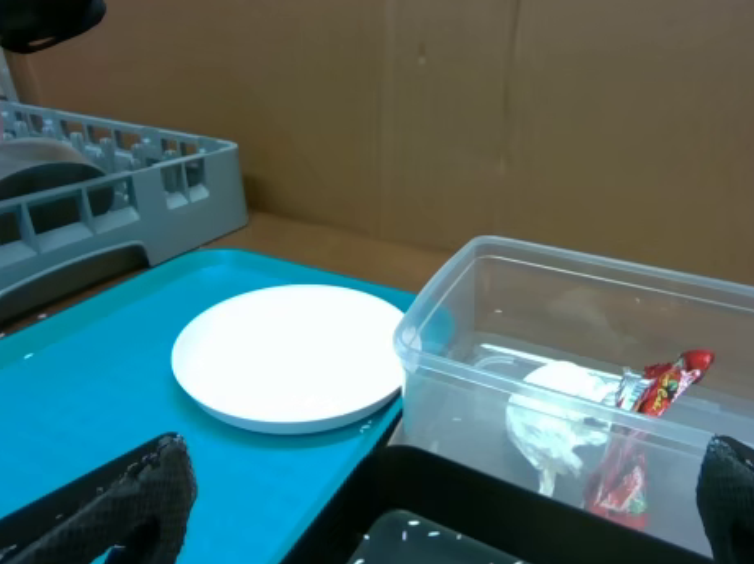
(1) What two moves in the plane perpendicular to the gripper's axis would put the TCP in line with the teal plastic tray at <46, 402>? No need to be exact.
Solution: left: 0.28m, down: 0.16m
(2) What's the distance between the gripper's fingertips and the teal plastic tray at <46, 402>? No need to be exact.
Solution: 0.39m
